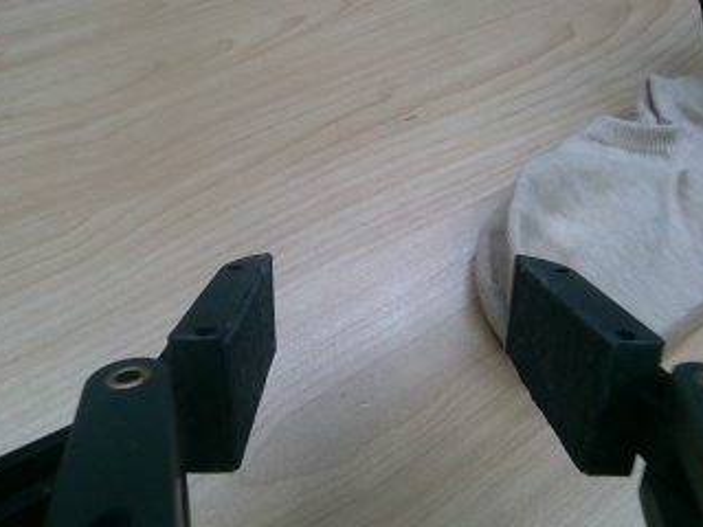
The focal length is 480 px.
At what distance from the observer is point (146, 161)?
221 mm

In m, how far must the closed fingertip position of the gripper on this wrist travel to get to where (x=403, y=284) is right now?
0.072

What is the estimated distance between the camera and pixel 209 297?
0.085 m

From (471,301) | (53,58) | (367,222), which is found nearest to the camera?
(471,301)

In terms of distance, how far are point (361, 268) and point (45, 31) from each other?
254 millimetres

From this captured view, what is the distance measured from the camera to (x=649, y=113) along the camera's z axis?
0.213 metres

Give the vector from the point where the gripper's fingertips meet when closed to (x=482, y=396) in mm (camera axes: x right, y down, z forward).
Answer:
(35, 37, 47)

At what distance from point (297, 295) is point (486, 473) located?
0.291ft

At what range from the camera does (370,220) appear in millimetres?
202

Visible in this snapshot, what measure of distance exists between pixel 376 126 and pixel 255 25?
0.117 metres

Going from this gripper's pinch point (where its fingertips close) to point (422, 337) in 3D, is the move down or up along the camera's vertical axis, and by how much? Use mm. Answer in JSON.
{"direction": "down", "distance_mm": 19}

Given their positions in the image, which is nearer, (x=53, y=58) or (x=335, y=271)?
(x=335, y=271)

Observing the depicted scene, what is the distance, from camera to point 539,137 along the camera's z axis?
0.232 metres

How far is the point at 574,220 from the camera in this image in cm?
18.2

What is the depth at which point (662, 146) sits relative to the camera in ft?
0.660

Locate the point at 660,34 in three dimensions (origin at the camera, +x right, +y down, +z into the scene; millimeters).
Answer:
(183, -137, 283)

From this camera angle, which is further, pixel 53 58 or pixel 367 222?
pixel 53 58

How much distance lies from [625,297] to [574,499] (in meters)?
0.070

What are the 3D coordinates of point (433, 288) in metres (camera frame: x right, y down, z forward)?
(0.032, 0.010, 0.184)

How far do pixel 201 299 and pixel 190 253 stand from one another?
4.53 inches

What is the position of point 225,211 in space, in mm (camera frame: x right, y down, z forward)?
(-54, -22, 205)

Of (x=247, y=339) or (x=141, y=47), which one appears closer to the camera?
(x=247, y=339)

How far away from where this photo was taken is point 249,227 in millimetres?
200

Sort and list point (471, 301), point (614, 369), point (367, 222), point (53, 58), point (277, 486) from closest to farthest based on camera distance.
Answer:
point (614, 369) → point (277, 486) → point (471, 301) → point (367, 222) → point (53, 58)

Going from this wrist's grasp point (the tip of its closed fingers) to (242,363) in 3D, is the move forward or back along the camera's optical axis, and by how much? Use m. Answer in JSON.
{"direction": "back", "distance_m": 0.033}

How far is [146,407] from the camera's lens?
6.1 cm

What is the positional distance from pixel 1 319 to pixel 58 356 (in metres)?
0.030
